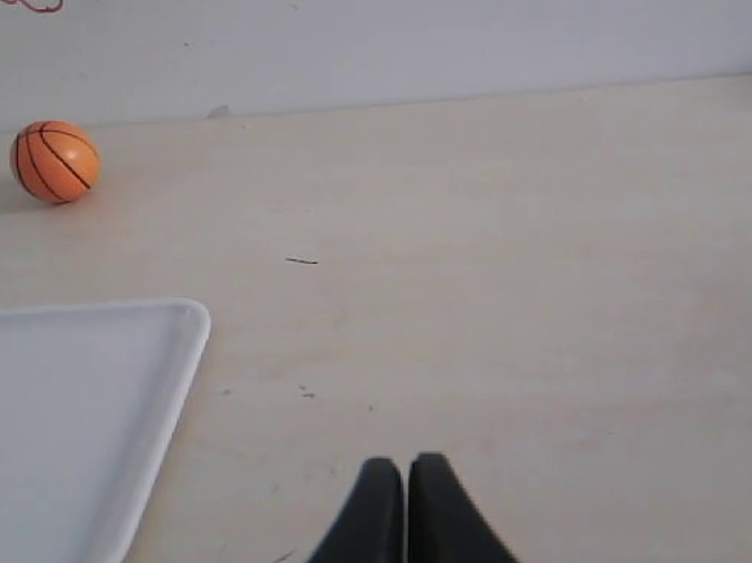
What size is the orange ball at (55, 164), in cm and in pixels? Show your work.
True span ≈ 5.8 cm
Edge pixels: (55, 121), (55, 203)
Span in the image = 203 − 121 = 82 px
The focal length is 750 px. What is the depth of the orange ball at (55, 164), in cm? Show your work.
Distance from the camera = focal length × true span / span in the image = 750 × 5.8 / 82 = 53.0 cm
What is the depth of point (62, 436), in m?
0.373
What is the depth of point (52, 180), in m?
0.542
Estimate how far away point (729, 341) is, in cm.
37.6
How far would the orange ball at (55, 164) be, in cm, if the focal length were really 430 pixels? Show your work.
Distance from the camera = focal length × true span / span in the image = 430 × 5.8 / 82 = 30.4 cm
